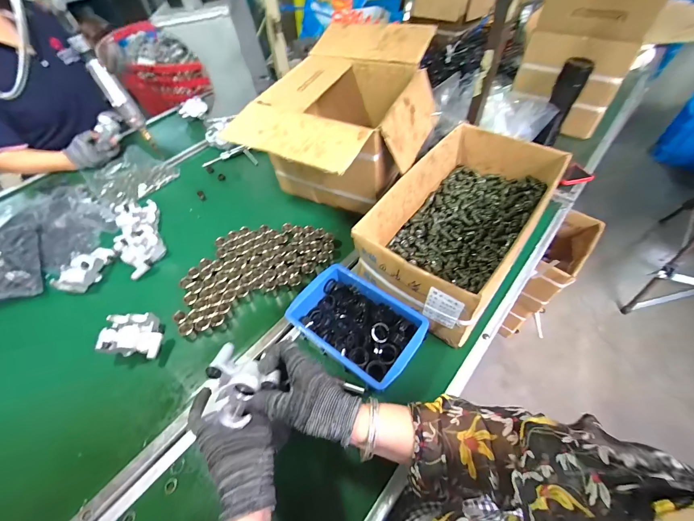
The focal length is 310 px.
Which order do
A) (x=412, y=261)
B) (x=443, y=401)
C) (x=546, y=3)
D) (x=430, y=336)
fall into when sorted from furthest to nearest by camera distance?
(x=546, y=3) > (x=412, y=261) > (x=430, y=336) > (x=443, y=401)

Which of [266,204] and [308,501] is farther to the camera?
[266,204]

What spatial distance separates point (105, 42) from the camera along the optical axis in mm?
1272

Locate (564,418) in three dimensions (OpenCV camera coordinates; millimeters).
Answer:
(789, 572, 1116)

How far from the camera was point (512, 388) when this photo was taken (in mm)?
1108

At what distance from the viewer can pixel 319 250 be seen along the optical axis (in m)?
0.627

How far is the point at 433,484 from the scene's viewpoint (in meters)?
0.319

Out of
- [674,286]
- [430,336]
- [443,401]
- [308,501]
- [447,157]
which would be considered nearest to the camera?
[443,401]

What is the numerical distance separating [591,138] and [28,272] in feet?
4.434

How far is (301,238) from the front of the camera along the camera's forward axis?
2.153ft

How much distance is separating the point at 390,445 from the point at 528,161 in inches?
23.01

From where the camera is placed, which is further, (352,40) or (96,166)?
(96,166)

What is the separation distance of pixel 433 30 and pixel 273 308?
0.665 metres

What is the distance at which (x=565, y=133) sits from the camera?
0.932 m

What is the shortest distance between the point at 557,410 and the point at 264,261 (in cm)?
119.9

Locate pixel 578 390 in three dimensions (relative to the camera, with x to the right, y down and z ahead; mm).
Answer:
(938, 527, 1245)

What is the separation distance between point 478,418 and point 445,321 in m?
0.161

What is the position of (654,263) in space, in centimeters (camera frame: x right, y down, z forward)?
(151.1, 1.3, 151.2)

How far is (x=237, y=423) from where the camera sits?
1.095 feet

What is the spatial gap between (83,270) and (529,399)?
136.5 cm

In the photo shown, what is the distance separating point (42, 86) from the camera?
0.843 m

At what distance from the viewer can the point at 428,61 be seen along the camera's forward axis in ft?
3.684
